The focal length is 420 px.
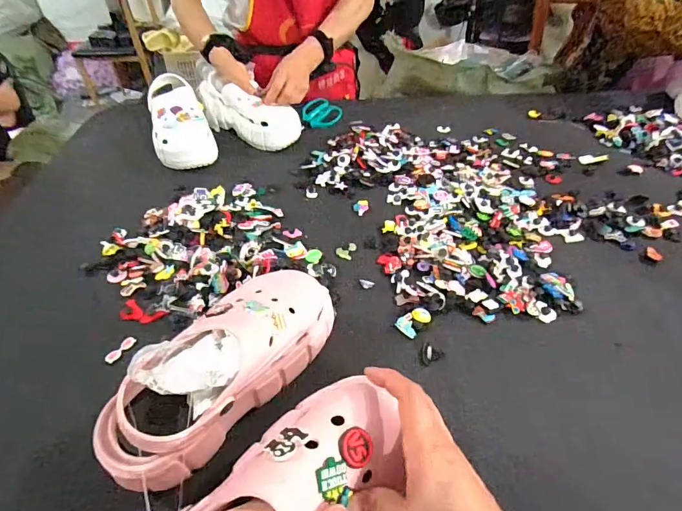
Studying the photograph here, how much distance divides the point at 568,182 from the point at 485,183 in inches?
5.76

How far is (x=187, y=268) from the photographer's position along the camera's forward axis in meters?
0.584

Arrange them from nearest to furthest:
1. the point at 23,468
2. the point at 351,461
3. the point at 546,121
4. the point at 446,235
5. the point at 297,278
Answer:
the point at 351,461, the point at 297,278, the point at 446,235, the point at 23,468, the point at 546,121

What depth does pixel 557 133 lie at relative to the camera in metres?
0.865

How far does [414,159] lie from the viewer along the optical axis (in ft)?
2.569

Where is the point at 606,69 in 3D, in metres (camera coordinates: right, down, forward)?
(0.702, -0.493, 1.104)

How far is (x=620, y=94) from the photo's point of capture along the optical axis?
1008 mm

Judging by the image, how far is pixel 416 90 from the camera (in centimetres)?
119.4

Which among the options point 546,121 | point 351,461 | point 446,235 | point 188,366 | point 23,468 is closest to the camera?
point 351,461

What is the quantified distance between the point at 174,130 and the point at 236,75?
0.174m

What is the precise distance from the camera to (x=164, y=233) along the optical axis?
64.0 centimetres

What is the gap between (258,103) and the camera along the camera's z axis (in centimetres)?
80.7

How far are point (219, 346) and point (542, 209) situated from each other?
0.546 m

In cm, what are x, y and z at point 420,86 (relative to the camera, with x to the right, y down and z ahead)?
(22.7, -48.0, 118.6)

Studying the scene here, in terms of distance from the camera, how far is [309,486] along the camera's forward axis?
0.283 m

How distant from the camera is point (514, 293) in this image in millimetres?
535

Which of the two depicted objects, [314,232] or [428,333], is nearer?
[428,333]

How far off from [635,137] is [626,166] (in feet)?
0.339

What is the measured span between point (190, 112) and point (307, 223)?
1.128 ft

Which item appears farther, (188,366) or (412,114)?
(412,114)

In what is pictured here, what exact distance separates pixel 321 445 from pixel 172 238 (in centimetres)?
44.2

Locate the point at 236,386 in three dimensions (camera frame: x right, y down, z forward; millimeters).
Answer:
(-93, 117, 372)
